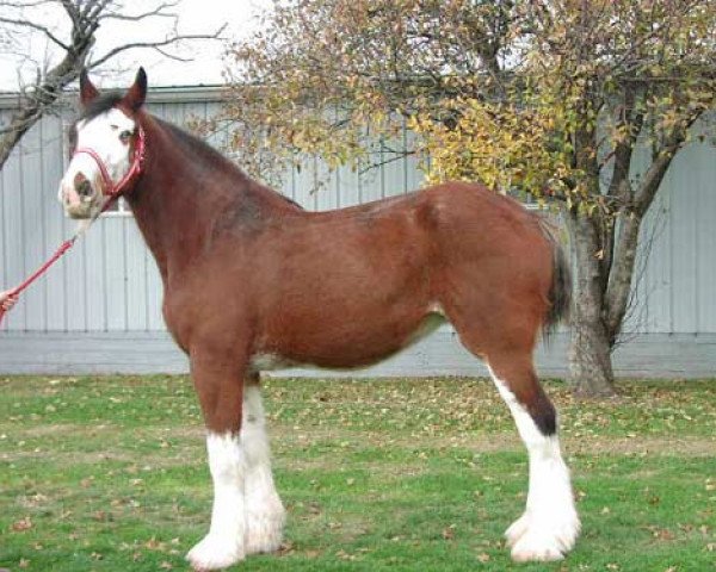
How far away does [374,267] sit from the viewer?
5.15m

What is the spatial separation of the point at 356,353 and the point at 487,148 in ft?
14.0

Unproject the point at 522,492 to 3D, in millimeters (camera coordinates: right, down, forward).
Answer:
(1097, 1384, 6781)

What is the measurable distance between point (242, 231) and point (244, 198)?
0.23 m

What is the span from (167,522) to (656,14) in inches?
257

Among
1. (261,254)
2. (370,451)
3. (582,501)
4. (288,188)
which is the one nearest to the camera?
(261,254)

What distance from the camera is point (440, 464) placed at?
7.97 m

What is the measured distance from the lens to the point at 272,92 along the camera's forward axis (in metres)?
11.2

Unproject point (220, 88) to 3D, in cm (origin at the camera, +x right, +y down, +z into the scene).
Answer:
(-194, -278, 1428)

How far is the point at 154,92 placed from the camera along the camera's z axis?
14766 millimetres

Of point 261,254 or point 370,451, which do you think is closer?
point 261,254

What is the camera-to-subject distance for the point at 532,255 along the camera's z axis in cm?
518

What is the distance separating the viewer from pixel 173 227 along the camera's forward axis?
211 inches

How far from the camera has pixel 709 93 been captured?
32.1ft

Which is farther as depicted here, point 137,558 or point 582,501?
point 582,501

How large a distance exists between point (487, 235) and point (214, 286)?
4.63 ft

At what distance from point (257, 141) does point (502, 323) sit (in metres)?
7.21

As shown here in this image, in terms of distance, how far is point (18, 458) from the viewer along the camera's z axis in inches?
341

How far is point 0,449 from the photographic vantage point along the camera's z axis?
911cm

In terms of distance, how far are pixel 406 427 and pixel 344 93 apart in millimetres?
3687

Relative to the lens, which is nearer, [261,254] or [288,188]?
[261,254]

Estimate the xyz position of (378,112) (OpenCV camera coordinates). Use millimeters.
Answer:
(207, -1720, 10055)

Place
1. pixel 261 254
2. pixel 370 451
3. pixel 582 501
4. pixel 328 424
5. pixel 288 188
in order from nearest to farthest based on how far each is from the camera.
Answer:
pixel 261 254, pixel 582 501, pixel 370 451, pixel 328 424, pixel 288 188
